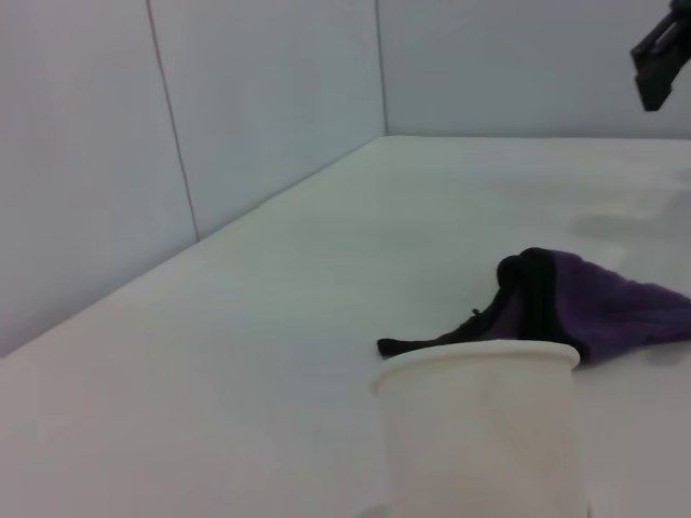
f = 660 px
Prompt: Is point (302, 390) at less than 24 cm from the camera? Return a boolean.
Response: False

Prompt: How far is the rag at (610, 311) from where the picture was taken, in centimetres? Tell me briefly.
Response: The rag at (610, 311) is at a depth of 37.5 cm.

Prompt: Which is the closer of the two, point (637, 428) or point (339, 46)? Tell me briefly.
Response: Comparing point (637, 428) with point (339, 46), the nearer to the camera is point (637, 428).

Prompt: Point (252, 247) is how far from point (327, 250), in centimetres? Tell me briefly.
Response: Straight-line distance, point (327, 250) to point (252, 247): 6.9 cm.

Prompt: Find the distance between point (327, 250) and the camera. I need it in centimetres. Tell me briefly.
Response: From the viewpoint of this photo, point (327, 250) is 54.1 cm away.

